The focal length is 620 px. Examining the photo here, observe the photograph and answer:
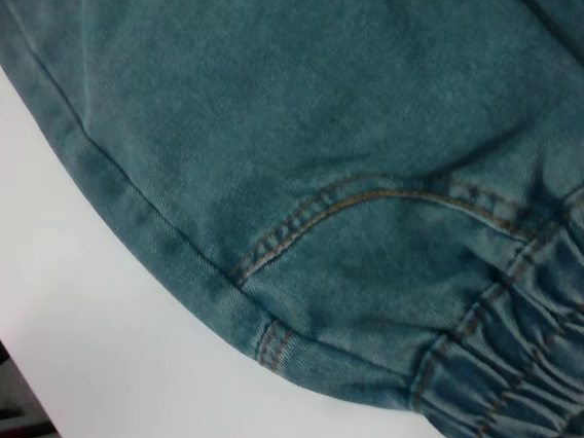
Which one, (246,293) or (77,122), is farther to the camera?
(77,122)

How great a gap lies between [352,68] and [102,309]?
0.511ft

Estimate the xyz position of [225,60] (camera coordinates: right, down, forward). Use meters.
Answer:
(-0.028, -0.068, 0.268)

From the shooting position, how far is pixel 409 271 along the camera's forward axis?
0.744 ft

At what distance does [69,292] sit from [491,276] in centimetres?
19.3

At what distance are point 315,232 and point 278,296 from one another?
3.0cm

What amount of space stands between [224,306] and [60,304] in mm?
92

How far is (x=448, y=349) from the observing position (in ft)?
0.723

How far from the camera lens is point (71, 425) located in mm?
287

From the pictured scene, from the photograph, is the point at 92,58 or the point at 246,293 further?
the point at 92,58

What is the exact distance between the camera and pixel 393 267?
0.229 meters

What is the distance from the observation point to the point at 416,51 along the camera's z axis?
23.0 cm

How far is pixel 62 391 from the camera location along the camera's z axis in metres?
0.292

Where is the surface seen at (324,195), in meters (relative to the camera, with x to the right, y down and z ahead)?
(0.013, -0.009, 0.245)

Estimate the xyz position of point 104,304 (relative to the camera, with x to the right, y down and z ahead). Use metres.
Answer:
(-0.085, 0.039, 0.287)

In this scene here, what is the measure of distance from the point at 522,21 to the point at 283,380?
0.519 feet

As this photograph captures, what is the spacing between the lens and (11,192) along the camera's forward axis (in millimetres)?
323

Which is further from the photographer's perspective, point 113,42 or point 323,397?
point 113,42

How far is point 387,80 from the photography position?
23.2 centimetres

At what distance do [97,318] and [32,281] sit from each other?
4.5 centimetres

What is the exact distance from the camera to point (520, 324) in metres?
0.211
